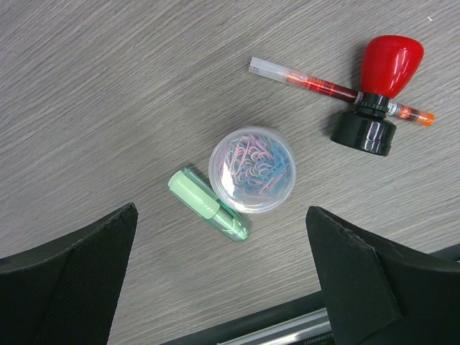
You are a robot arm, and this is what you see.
(1) I need the width of the red cap. No need to be exact.
Solution: About 0.03 m across.
